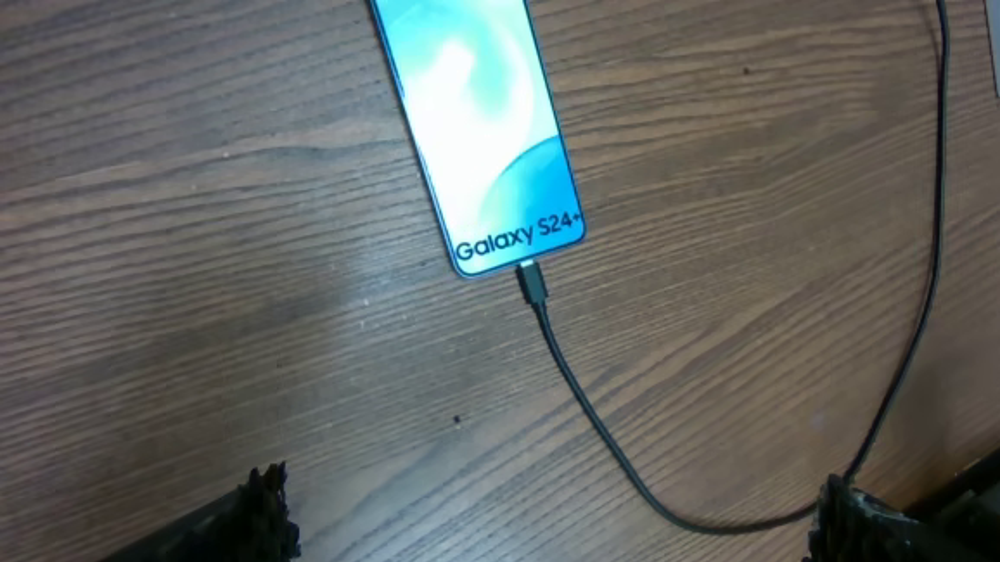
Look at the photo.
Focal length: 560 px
### How much do the fingers need to go left or right to get in line with the phone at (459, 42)? (in millimetres)
left: 46 mm

### What's the forward offset of the phone from the fingertips along the tool axis? (in millimetres)
around 230 mm

### Should the gripper go up or down in the onboard camera view so it's aimed squarely at the phone?
up

